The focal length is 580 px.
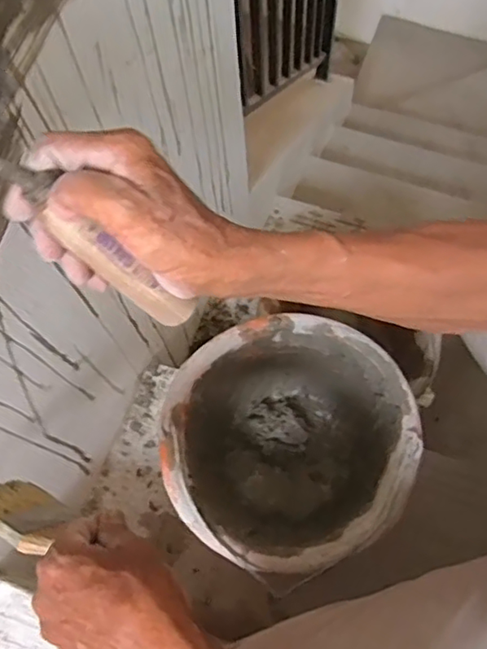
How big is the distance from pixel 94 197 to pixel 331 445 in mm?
471

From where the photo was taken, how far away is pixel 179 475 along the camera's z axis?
22.05 inches

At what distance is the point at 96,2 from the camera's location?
1.444ft

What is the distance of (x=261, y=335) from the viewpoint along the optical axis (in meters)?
0.612

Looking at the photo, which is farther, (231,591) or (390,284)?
(231,591)

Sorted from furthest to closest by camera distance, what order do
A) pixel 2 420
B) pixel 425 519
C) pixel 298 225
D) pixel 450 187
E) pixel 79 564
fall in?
pixel 450 187 → pixel 298 225 → pixel 425 519 → pixel 2 420 → pixel 79 564

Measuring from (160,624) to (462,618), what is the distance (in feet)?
0.683

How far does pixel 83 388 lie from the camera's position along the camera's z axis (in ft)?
1.974

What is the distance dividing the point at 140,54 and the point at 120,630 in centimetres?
45.6

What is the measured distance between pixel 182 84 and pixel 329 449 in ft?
1.458

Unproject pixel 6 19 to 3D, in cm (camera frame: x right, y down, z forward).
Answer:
(-13.9, -18.0, 35.9)

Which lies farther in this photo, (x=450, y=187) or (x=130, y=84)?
(x=450, y=187)

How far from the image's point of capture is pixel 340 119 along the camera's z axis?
185.6 cm

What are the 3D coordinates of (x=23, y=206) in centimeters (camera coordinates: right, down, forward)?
(-12.1, -6.5, 33.3)

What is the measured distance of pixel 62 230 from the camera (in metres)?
0.337

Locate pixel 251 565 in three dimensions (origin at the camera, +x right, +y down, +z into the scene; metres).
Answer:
(0.008, 0.222, 0.527)

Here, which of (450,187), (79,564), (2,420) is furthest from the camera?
(450,187)

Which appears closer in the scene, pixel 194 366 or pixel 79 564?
pixel 79 564

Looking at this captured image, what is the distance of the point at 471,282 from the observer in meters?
0.372

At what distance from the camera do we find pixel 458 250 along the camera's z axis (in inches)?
14.35

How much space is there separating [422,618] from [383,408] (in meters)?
0.242

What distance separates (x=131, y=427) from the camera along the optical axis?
0.740 m

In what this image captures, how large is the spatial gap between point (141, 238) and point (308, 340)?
33.5 centimetres
